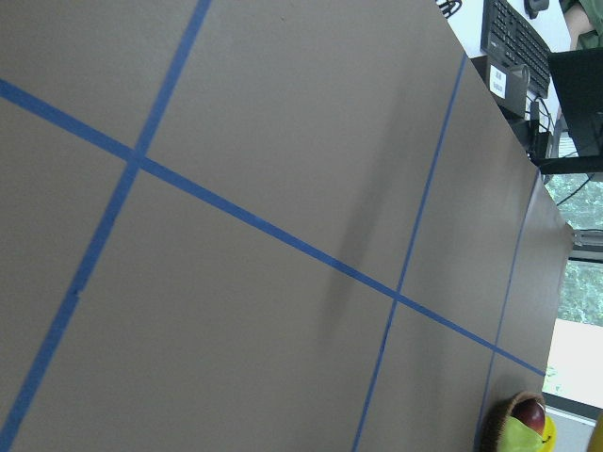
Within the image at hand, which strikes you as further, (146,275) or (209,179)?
(209,179)

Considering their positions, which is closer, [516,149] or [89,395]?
[89,395]

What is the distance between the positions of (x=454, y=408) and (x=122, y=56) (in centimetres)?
79.0

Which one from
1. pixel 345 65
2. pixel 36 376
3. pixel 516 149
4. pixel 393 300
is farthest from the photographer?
pixel 516 149

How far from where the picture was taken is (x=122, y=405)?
339 mm

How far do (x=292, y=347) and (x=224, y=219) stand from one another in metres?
0.17

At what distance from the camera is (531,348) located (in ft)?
3.51

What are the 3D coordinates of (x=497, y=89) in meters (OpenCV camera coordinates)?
(0.418, -0.294, 0.929)

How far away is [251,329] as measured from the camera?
0.43 meters

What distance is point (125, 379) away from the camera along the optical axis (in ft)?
1.11

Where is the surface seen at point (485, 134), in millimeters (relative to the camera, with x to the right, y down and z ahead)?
(335, -171, 796)

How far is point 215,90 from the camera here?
37.4cm

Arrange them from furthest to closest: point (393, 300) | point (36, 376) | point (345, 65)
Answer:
point (393, 300) → point (345, 65) → point (36, 376)

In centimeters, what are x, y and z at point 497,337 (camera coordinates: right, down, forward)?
(42.4, 23.7, 94.3)

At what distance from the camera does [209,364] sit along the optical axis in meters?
0.40

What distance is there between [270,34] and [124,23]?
0.14m

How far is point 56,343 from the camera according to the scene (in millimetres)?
299

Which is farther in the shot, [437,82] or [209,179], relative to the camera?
[437,82]

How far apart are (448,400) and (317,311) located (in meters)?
0.43

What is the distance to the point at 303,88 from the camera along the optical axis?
0.45 metres

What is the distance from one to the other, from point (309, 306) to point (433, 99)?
370 millimetres

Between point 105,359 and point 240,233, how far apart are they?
0.15 meters

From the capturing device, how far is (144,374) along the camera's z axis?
35.0 cm
